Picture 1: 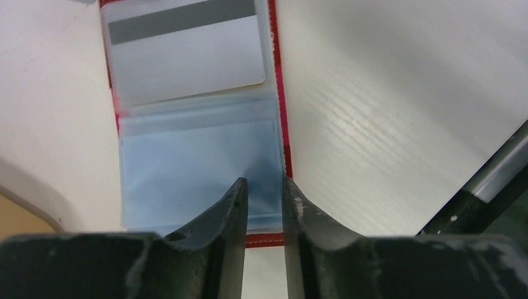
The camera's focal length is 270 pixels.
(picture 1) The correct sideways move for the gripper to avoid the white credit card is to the right.
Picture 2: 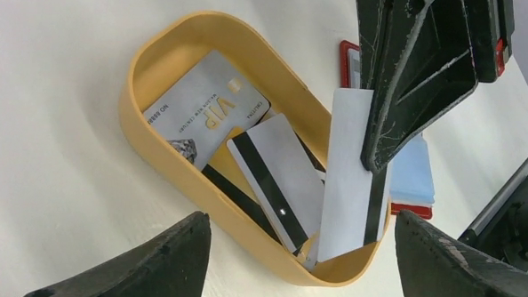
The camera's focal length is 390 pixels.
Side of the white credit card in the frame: right.
